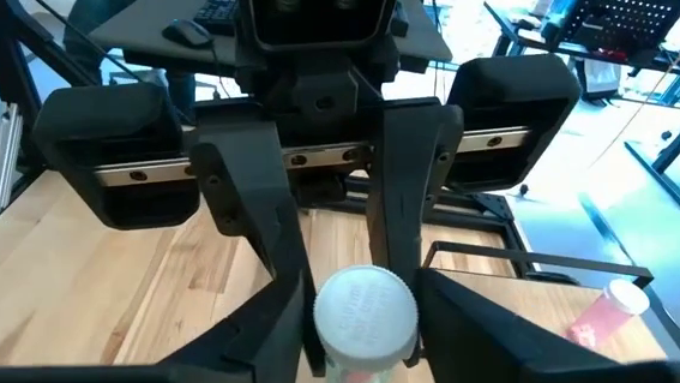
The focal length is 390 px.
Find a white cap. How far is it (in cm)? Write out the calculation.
Position in the image: (366, 316)
Endpoints: (365, 265), (365, 370)
Size in pixels = 370 - 265 = 105 px
Actual size: about 2.6 cm
Distance = focal length * actual size / size in pixels = 390 * 2.6 / 105 = 9.7 cm
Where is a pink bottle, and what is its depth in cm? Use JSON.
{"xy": [623, 301], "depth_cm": 27.5}
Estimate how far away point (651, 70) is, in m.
1.903
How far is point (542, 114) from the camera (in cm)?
14.4
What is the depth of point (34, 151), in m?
0.554
